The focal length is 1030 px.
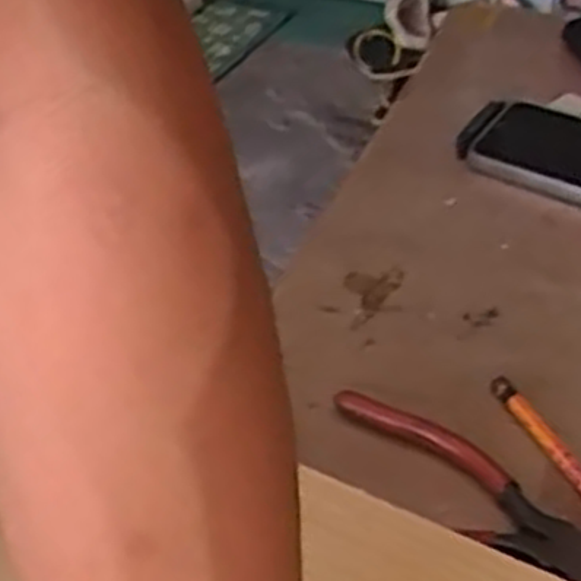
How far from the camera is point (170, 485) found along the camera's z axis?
20.7 centimetres

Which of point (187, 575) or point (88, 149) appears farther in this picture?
point (187, 575)

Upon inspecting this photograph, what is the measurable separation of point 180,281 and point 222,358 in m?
0.020

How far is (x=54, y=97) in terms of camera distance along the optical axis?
0.183 meters

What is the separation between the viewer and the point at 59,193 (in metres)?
0.190

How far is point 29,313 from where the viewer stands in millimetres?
202

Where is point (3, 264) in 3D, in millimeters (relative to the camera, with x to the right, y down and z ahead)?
(-55, -5, 202)

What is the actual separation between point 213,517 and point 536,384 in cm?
30.5

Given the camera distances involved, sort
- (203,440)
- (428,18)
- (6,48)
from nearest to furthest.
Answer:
(6,48)
(203,440)
(428,18)

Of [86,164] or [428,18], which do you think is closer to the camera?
[86,164]

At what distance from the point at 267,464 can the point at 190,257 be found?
2.12 inches

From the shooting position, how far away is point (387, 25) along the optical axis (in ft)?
8.743

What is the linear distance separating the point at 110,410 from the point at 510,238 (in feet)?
1.381

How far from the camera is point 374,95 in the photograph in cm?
248.0

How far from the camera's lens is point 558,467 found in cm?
44.0

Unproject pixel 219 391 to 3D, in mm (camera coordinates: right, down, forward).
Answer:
(-14, 20, 207)

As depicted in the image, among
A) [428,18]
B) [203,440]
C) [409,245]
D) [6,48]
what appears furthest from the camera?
[428,18]

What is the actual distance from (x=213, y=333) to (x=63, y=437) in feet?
0.122

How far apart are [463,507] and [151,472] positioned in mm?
264

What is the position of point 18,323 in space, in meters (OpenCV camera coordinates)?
(-0.053, 0.007, 0.204)

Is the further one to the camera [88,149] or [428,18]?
[428,18]

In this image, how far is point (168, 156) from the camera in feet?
0.630

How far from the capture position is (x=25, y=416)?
0.210m
